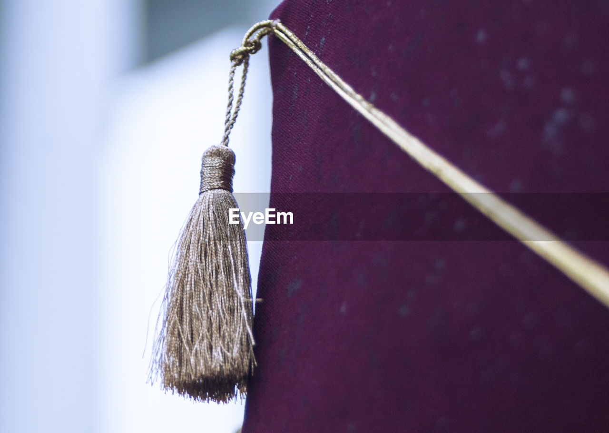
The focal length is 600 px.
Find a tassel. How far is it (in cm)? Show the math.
Position in the image: (210, 277)
Endpoints: (198, 398), (256, 24)
Apparent size = √((256 − 198)² + (398 − 24)²) = 378 px
True size ≈ 11.1 cm
Distance = focal length × true size ÷ apparent size = 600 × 11.1 ÷ 378 = 17.6 cm
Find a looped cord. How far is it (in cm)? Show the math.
Position in the image: (243, 60)
Endpoints: (221, 142), (260, 22)
Apparent size = √((260 − 221)² + (142 − 22)²) = 126 px
True size ≈ 4.3 cm
Distance = focal length × true size ÷ apparent size = 600 × 4.3 ÷ 126 = 20.5 cm
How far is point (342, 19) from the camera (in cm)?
18.1
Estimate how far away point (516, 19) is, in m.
0.146
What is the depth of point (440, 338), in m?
0.145
